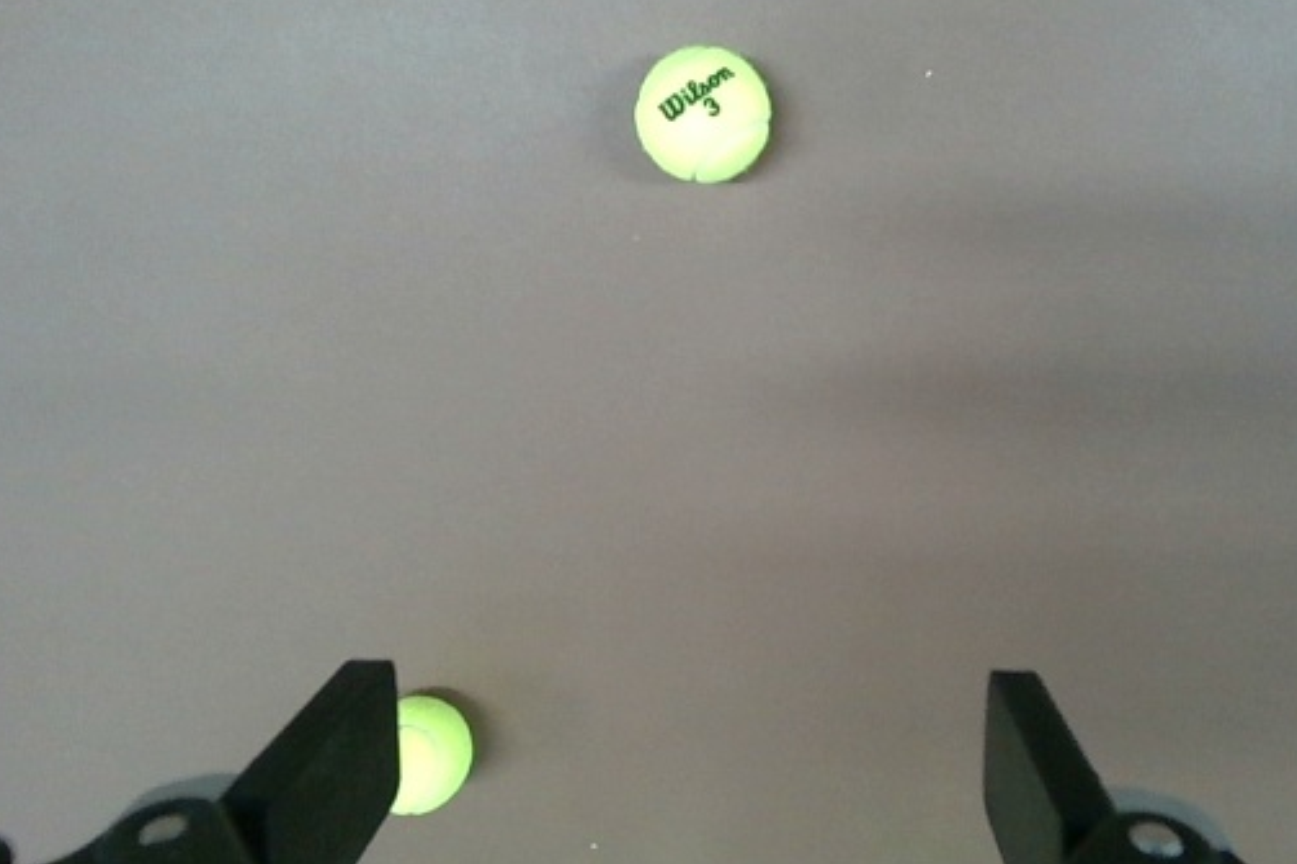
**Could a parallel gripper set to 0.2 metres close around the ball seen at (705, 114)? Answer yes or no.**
yes

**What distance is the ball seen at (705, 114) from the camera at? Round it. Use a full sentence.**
The estimated depth of the ball seen at (705, 114) from the camera is 49 centimetres.

